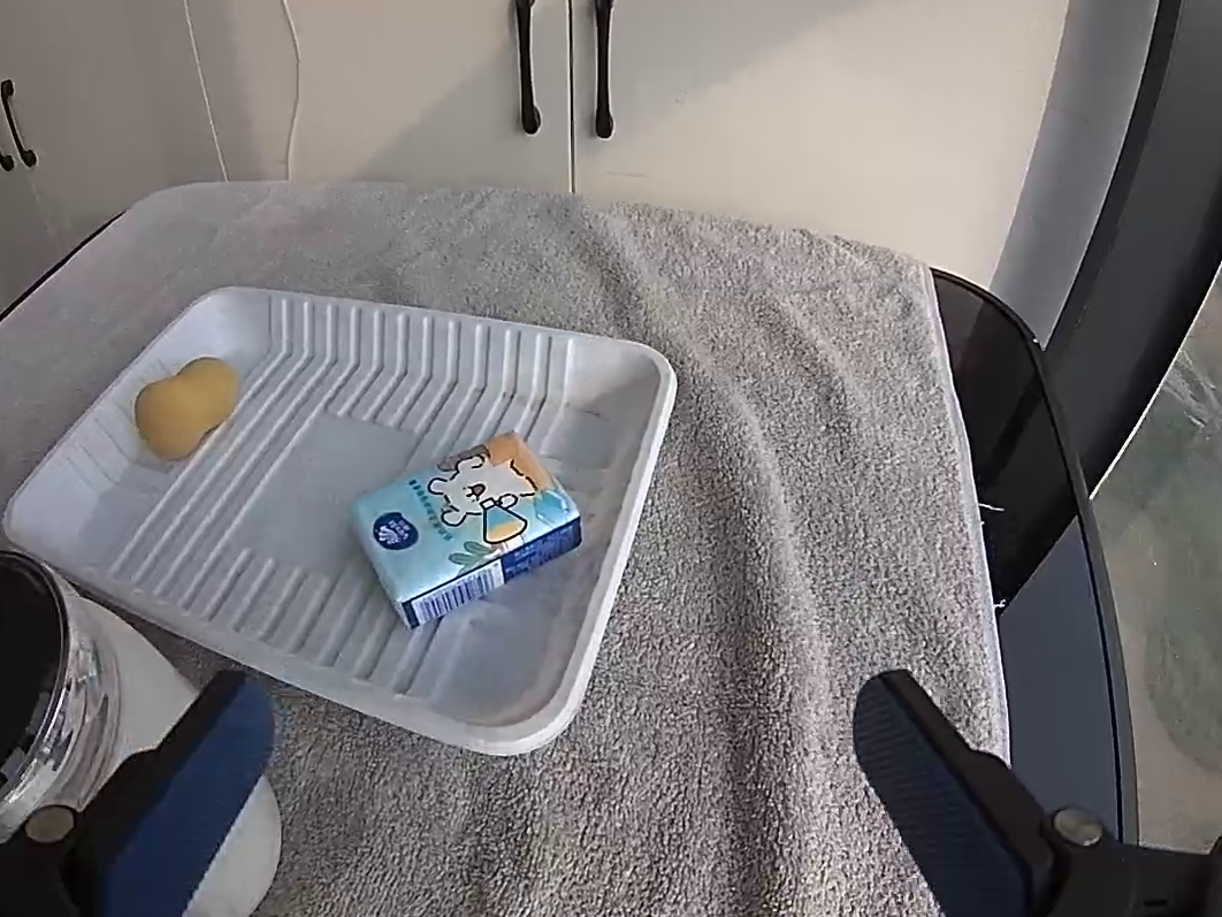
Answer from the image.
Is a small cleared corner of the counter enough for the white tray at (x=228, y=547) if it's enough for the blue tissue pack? No.
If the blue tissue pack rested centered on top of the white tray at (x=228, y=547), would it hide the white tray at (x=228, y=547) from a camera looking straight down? No.
